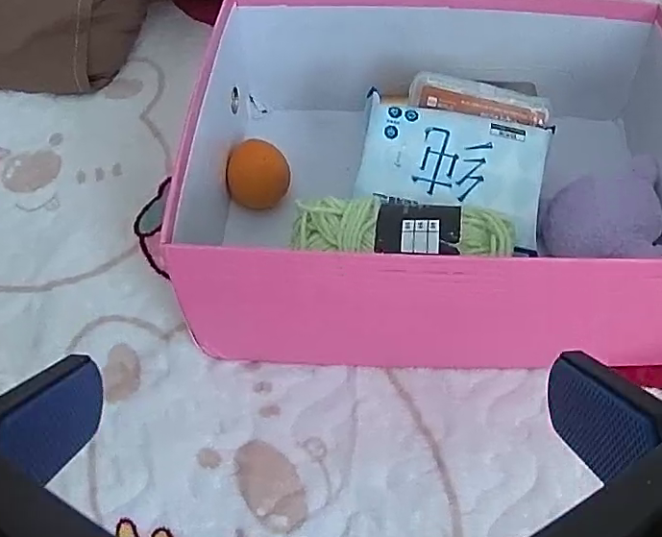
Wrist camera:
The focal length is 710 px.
Question: Using depth, how far is the surface at <184, 536> from the surface at <13, 50>? Give it in centimetres. A rough figure will do. Use a full sentence.
Answer: The actual distance between the surface at <184, 536> and the surface at <13, 50> is close to 39 cm.

Question: Using depth, how far is the surface at <295, 81> from the surface at <321, 397>? Give it in centimetres. A rough figure will do. Use a full sentence.
Answer: The actual distance between the surface at <295, 81> and the surface at <321, 397> is close to 22 cm.

Question: Using depth, how far is the surface at <465, 123> from the surface at <404, 99>? Give it in centimetres. A rough figure will do. Use a full sentence.
Answer: The actual distance between the surface at <465, 123> and the surface at <404, 99> is close to 9 cm.

Question: please estimate depth for the surface at <13, 50>
Give it in centimetres. A rough figure will do. Use a full sentence.
Answer: The range from the camera to the surface at <13, 50> is 50 cm.

Question: How much farther away does the surface at <404, 99> sit than the surface at <321, 397>? Give it in centimetres. A rough figure will do. Use a full sentence.
Answer: How much farther the surface at <404, 99> is than the surface at <321, 397> from the camera: 9 cm.

